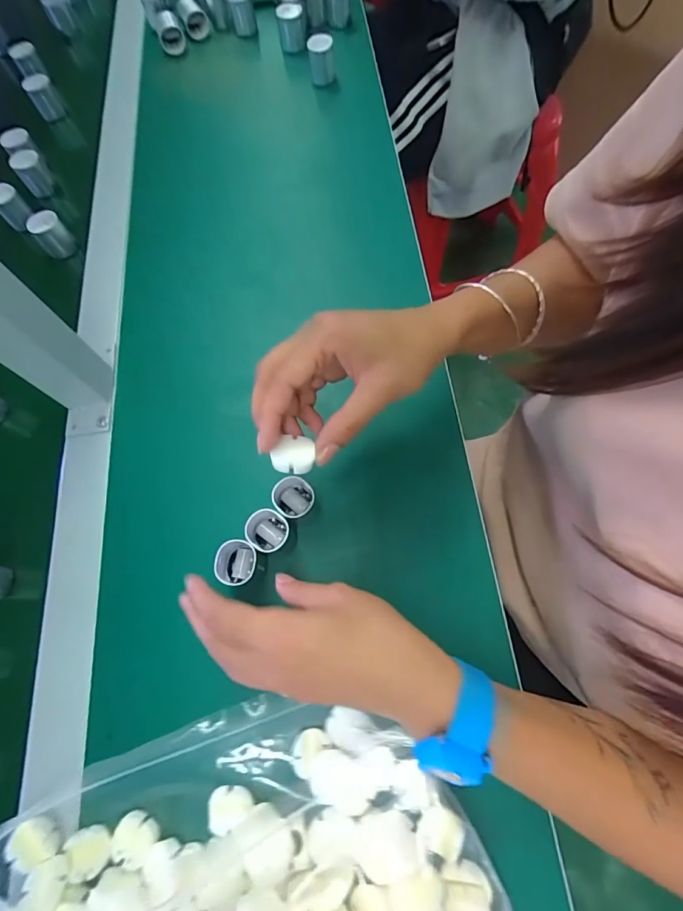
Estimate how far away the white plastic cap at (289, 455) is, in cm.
26.1
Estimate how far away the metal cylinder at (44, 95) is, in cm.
55.0
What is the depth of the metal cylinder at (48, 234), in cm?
45.4
